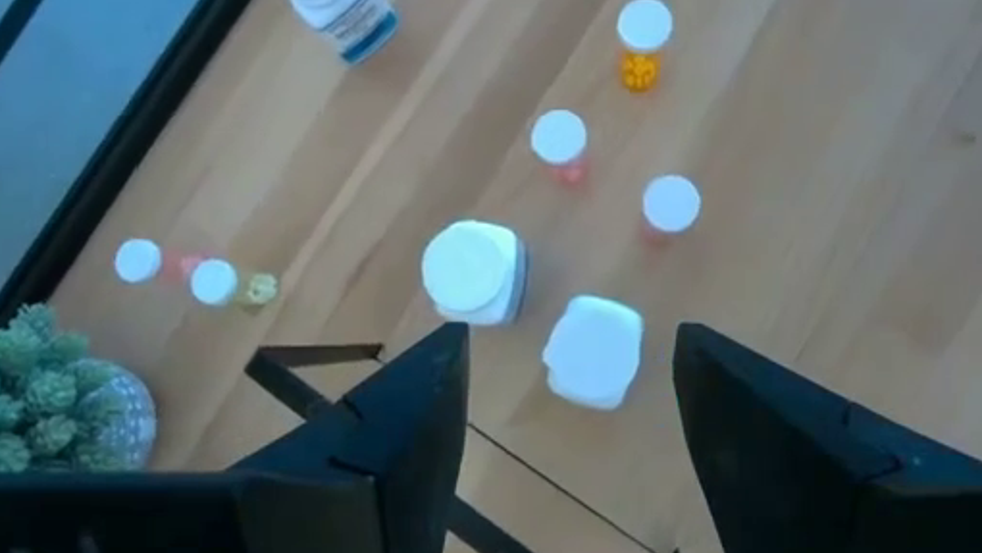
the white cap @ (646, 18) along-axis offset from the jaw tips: 23.6 centimeters
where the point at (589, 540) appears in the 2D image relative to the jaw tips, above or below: Below
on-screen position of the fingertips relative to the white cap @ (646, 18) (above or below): Below
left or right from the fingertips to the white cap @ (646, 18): Right
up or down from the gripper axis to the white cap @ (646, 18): Up
